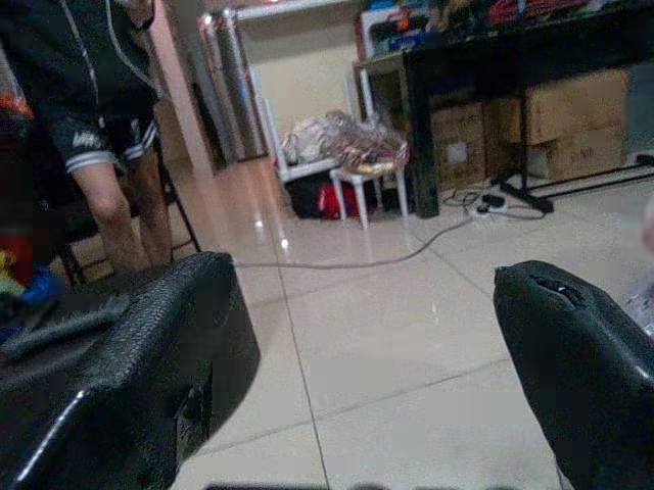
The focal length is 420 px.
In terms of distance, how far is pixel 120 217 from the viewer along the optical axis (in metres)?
1.110

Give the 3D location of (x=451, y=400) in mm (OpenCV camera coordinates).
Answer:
(252, 329, 873)

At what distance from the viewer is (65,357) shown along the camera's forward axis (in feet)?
2.316

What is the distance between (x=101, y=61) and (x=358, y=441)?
44.02 inches

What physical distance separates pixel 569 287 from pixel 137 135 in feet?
4.339

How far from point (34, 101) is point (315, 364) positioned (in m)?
0.990

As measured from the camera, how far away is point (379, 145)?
1.667 m

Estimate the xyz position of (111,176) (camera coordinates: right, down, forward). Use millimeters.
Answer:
(-581, -180, 1105)

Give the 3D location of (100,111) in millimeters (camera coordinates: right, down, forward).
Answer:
(-619, -355, 1119)

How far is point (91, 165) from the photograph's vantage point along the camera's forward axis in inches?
42.24

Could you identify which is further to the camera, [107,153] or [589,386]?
[107,153]

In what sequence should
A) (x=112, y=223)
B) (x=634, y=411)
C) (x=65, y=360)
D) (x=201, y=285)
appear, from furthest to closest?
(x=112, y=223) > (x=65, y=360) > (x=201, y=285) > (x=634, y=411)

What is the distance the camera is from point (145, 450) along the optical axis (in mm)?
64

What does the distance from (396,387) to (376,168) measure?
96.9 centimetres

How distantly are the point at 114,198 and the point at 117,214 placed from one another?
0.043m

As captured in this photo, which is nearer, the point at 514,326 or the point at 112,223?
the point at 514,326

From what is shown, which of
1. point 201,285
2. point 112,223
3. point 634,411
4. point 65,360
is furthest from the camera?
point 112,223

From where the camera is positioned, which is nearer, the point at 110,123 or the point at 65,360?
the point at 65,360

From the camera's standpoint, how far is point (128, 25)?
1140mm

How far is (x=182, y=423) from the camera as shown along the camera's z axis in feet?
0.229

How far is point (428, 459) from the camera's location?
0.763 metres

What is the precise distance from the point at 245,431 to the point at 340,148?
46.46 inches

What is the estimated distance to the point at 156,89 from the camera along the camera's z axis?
3.986 ft
